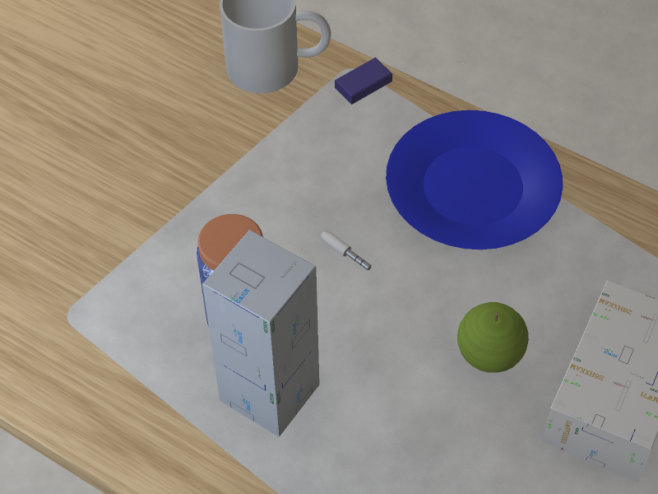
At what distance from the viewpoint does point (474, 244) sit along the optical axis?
1359 millimetres

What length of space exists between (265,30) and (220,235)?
292 mm

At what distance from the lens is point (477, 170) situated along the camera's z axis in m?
1.43

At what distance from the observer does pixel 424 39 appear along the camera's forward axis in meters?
2.55

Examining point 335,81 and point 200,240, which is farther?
point 335,81

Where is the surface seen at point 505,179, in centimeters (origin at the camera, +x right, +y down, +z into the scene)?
(18.3, -6.9, 142.0)

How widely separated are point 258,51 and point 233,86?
74 millimetres

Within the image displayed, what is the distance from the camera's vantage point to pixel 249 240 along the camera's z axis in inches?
44.88

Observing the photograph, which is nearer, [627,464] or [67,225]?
[627,464]

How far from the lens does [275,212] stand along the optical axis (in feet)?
4.61

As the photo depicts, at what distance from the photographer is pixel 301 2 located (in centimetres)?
260.7

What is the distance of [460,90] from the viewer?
8.123 feet

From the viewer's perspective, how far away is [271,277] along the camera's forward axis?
1.12 meters

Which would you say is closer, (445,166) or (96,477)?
(96,477)

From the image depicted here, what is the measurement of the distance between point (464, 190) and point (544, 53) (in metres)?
1.18

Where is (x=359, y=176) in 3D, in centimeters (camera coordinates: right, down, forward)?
(3.2, -7.3, 143.0)

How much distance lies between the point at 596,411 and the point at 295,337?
27.2 centimetres
